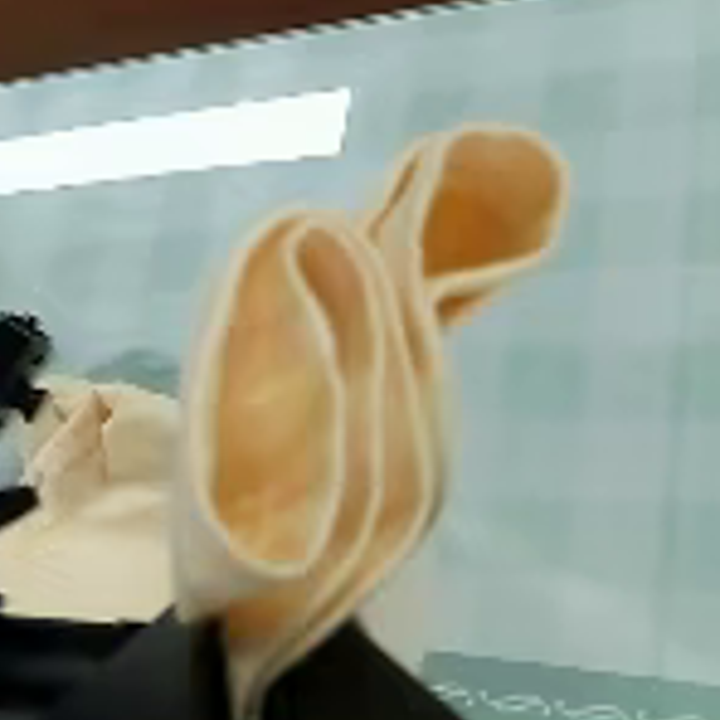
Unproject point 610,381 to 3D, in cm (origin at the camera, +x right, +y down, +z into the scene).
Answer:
(11.6, 1.0, 53.9)

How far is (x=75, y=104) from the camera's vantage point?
0.76 m

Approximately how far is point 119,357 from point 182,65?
20.6cm

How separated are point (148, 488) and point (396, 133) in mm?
243

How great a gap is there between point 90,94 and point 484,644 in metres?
0.46

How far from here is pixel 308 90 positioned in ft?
2.22

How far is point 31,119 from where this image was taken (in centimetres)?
76.9

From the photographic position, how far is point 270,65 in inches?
27.43

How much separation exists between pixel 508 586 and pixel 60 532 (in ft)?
0.80

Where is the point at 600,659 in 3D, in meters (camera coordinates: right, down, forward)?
(0.103, 0.130, 0.494)

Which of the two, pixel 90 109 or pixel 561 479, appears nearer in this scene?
pixel 561 479

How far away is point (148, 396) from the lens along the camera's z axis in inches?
24.04

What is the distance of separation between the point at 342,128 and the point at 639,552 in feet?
0.97

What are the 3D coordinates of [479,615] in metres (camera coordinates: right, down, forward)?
(0.055, 0.118, 0.521)

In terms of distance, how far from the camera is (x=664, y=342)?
53.5 centimetres

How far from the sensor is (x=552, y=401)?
54.6cm

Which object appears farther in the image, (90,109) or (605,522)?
(90,109)

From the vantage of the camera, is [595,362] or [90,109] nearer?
[595,362]

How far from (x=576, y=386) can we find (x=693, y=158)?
12.6 cm

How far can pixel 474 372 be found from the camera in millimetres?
568

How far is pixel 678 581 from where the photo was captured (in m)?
0.49
